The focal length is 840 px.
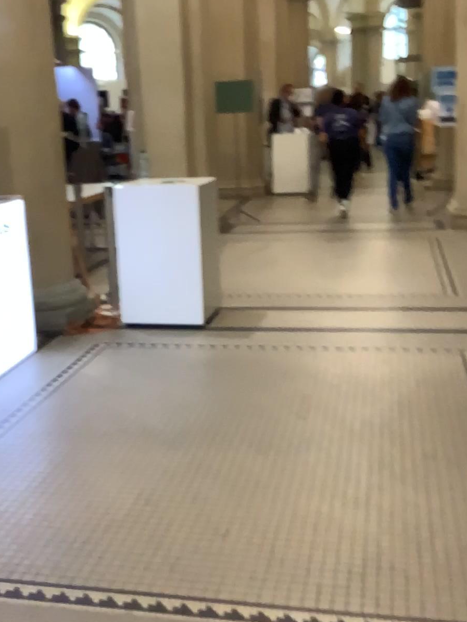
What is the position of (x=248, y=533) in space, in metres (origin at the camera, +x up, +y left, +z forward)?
(-0.80, -0.05, 3.04)

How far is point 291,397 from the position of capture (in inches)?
174

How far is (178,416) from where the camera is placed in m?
4.21

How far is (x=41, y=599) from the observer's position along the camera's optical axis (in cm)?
265

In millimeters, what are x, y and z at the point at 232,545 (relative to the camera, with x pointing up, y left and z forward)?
(-818, 3, 2961)

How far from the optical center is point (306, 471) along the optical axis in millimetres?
3545

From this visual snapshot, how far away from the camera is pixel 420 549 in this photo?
290 cm

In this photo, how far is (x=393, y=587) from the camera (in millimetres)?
2677

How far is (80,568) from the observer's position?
9.27 feet

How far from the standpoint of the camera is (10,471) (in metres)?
3.62

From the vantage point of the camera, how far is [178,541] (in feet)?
9.83

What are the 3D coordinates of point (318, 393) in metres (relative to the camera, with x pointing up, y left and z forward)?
(-0.43, -0.45, 4.46)
